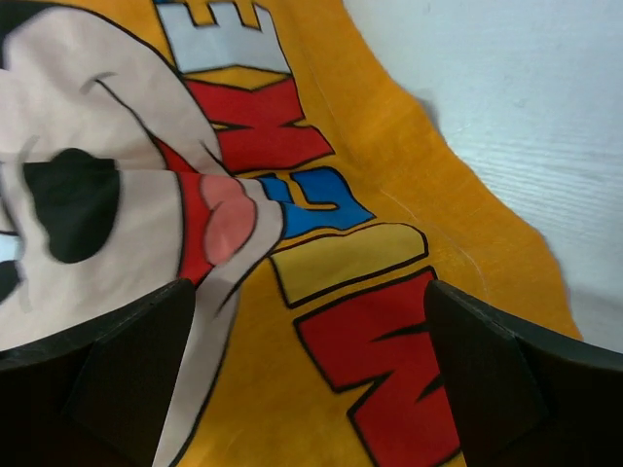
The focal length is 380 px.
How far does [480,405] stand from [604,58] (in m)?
0.173

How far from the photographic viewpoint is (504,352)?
8.6cm

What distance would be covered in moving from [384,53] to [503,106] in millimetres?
81

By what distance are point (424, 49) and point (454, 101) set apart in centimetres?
3.7

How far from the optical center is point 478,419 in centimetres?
10.0

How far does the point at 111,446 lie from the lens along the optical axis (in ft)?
0.297

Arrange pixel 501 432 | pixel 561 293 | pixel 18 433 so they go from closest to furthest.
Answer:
pixel 18 433 → pixel 501 432 → pixel 561 293

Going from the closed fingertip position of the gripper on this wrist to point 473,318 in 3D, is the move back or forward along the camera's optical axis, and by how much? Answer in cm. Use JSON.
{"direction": "back", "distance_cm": 4.7}

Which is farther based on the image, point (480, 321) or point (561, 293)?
point (561, 293)

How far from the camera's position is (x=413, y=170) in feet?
0.724

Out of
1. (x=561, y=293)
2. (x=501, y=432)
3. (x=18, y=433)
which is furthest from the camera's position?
(x=561, y=293)

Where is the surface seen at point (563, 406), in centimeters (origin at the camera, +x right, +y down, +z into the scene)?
(4.4, 2.9, 6.6)

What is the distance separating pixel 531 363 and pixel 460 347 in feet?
0.122

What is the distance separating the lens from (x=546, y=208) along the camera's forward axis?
0.636 ft

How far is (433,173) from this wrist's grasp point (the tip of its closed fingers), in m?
0.114

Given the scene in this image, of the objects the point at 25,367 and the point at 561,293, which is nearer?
the point at 25,367

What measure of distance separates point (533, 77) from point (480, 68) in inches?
1.09

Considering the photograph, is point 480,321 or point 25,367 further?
point 480,321

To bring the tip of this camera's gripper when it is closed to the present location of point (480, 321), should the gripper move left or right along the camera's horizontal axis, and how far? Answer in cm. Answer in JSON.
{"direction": "right", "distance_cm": 4.6}

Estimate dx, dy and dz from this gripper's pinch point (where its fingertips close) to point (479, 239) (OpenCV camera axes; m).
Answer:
(0.092, -0.017, 0.052)

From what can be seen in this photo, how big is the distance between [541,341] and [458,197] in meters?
0.141

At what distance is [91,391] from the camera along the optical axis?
0.083 metres

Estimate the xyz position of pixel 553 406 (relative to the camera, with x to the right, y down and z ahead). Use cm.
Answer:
(4.4, 3.0, 6.8)

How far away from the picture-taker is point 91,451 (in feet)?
0.271

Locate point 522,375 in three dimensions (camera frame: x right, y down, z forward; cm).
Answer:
(4.4, 2.8, 7.9)

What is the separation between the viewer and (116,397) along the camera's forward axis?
9.3 centimetres

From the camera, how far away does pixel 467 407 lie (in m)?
0.107
